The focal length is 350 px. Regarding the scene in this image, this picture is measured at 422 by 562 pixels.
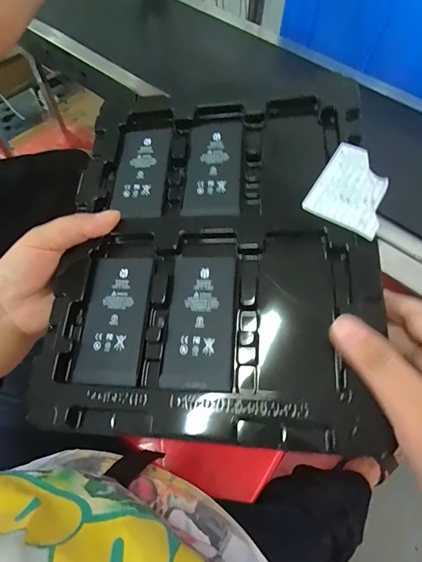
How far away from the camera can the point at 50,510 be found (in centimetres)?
21.8

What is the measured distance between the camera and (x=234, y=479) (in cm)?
49.5

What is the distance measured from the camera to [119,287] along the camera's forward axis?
24.5 centimetres

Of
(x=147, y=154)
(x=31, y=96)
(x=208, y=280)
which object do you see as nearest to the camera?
(x=208, y=280)

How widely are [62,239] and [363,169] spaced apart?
0.215 m

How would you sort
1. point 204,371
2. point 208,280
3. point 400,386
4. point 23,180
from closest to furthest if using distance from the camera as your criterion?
1. point 400,386
2. point 204,371
3. point 208,280
4. point 23,180

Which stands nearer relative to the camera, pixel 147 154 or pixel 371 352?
pixel 371 352

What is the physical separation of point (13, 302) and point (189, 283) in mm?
125

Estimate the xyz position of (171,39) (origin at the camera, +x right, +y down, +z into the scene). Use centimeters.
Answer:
(-8.5, -52.1, 76.0)

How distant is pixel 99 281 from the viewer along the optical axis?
0.250 meters

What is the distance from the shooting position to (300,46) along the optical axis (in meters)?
0.682

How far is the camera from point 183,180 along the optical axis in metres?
0.270

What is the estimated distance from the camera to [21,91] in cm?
175.3

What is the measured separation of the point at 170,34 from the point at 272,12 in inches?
12.59

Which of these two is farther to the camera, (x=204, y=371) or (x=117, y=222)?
(x=117, y=222)

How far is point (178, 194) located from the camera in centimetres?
27.0

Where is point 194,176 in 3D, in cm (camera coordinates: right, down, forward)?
(-1.3, -8.0, 27.2)

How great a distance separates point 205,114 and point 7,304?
0.215 m

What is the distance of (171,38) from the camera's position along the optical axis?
0.759 metres

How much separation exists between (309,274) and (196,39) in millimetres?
800

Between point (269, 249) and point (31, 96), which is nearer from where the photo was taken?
point (269, 249)

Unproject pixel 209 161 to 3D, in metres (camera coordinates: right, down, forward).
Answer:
(-0.001, -0.094, 0.276)

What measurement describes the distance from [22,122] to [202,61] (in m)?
1.315
